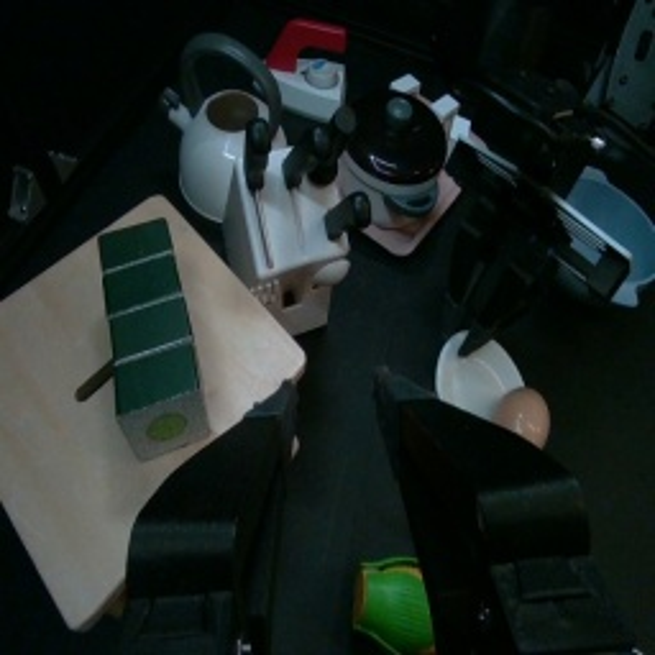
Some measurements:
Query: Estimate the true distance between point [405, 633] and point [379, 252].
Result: 27.3 cm
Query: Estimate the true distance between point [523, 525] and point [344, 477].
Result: 26.4 cm
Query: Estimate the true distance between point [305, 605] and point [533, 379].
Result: 26.0 cm
